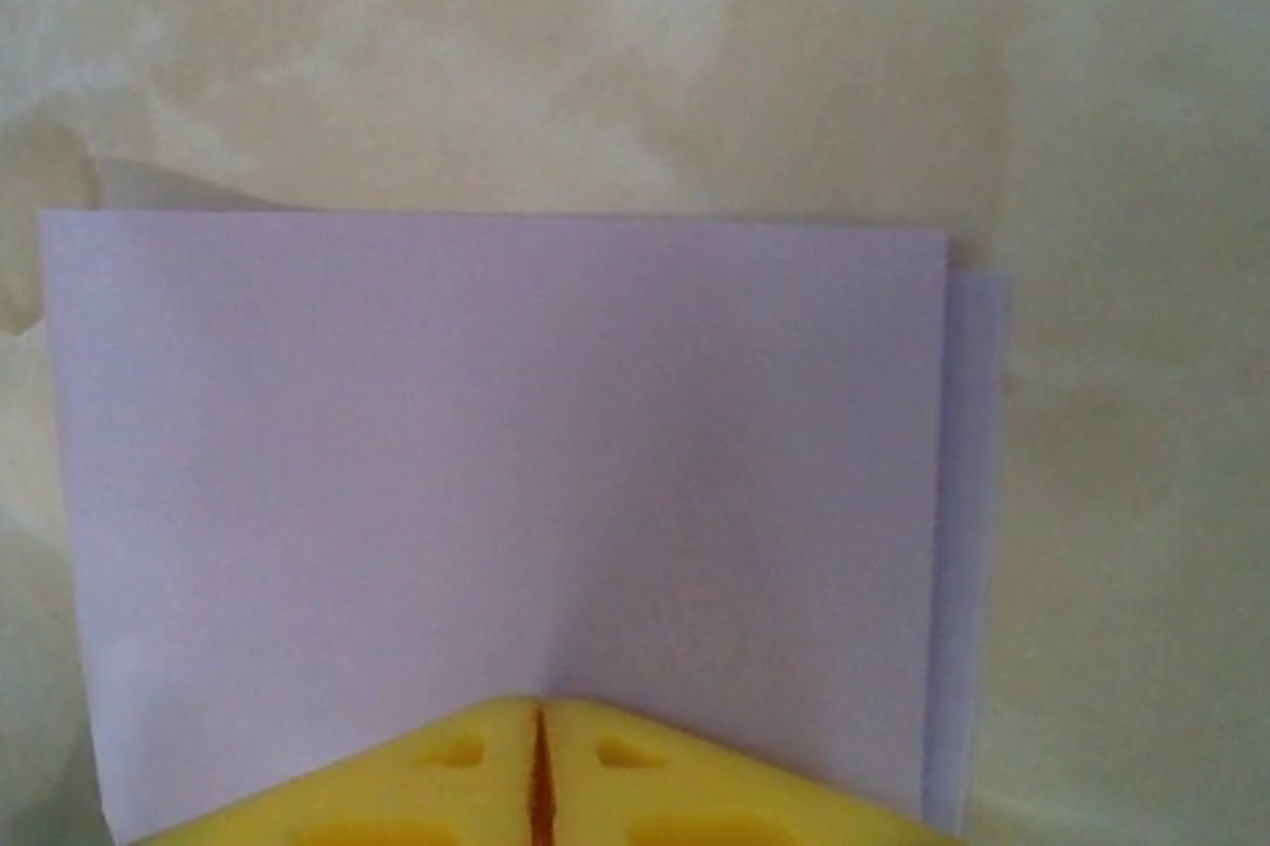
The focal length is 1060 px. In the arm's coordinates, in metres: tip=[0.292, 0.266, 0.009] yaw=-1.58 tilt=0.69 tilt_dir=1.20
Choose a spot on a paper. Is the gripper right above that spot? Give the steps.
Paper: at (401, 468)
Going straight down, the gripper lands at: (555, 751)
Gap right in the image ≈ -0.017 m
Gap up in the image ≈ 0.024 m
Image right, in the arm's axes = (cos(yaw), sin(yaw)) = (cos(-1.58), sin(-1.58)) = (-0.009, -1.000)
Image up, in the arm's axes = (-sin(yaw), cos(yaw)) = (1.000, -0.009)
Move = gap right × image right + gap up × image up = -0.017 × (-0.009, -1.000) + 0.024 × (1.000, -0.009) = (0.024, 0.017) m
New position = tip + move = (0.292, 0.266) + (0.024, 0.017) = (0.316, 0.283) m
Length of the move = √(0.024² + 0.017²) = 0.029 m
Lined up (within 0.02 m)? 0.029 ≥ 0.02, so no
